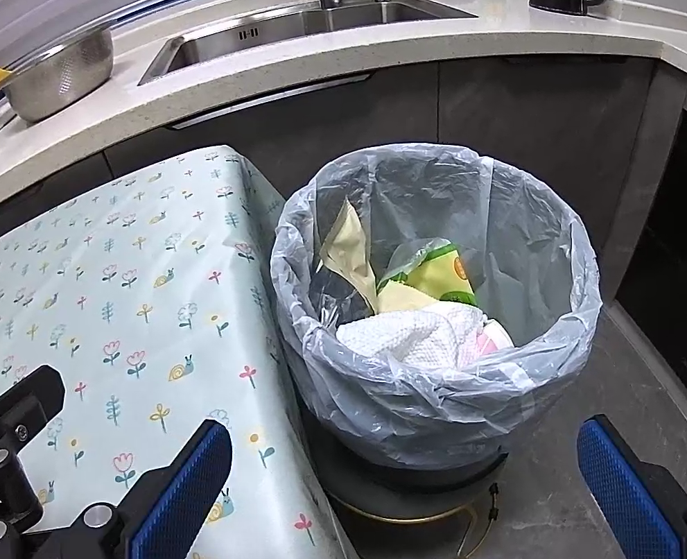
Question: i need the depth for the surface at [666, 357]
Report lengths in metres.
Answer: Roughly 0.862 m.

Question: Find the distance between the surface at [227, 549] and the camera. Report lengths in metres.
Answer: Roughly 0.178 m.

Question: Give me the range from the camera to the surface at [541, 193]. Report lengths in metres.
Answer: Roughly 0.339 m.

Question: If I'm looking through this camera, how far away is the surface at [231, 27], in metres?
Answer: Roughly 0.862 m.

Question: Which is more close to camera, the surface at [439, 308] or the surface at [636, 71]?
Answer: The surface at [439, 308].

Question: I want to know how far the surface at [541, 193] is from the surface at [227, 549]. Report lengths in metres.
Answer: Roughly 0.350 m.

